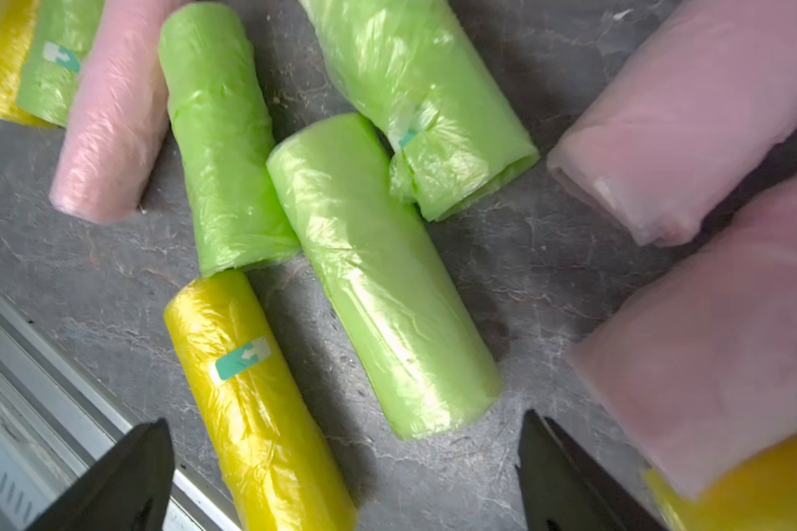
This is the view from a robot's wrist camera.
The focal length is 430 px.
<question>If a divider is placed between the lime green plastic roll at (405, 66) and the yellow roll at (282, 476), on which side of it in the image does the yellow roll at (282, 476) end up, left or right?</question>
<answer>left</answer>
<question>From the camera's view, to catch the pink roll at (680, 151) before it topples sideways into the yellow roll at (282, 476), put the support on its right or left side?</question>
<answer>left</answer>
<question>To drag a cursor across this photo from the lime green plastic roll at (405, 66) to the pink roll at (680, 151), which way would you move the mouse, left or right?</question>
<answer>right</answer>
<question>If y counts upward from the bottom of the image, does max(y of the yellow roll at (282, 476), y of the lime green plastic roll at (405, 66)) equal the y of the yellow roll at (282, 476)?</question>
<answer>no</answer>
